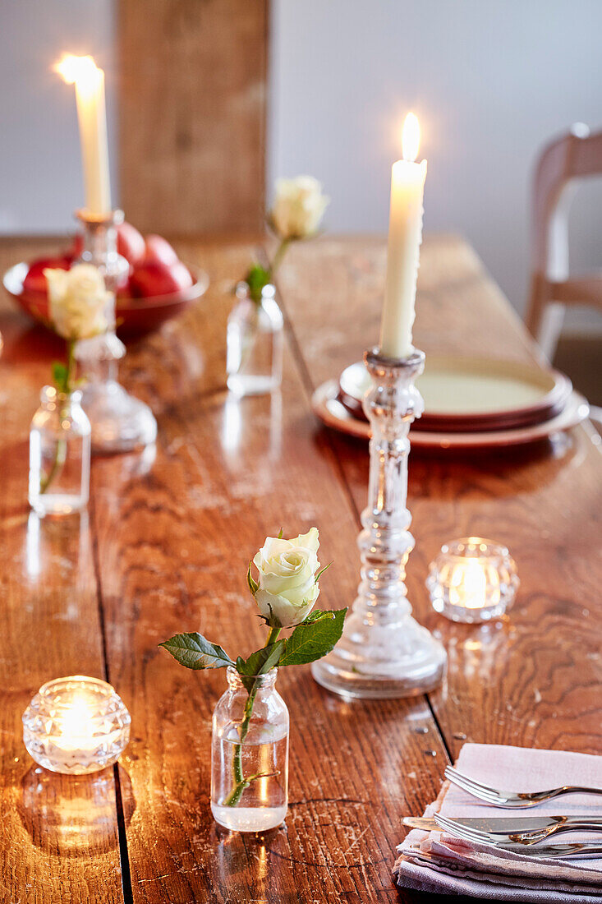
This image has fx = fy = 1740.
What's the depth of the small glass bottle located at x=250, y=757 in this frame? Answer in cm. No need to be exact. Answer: Roughly 113 cm from the viewpoint.
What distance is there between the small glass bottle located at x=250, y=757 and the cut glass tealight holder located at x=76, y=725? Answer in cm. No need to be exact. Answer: Estimated: 13 cm.
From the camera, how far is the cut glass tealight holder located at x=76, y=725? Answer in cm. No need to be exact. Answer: Roughly 118 cm from the viewpoint.
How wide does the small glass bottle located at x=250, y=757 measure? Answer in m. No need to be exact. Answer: 0.05 m wide.
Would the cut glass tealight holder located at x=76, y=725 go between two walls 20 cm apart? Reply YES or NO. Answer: YES.
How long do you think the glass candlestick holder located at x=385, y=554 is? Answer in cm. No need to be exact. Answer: Roughly 25 cm at its longest.
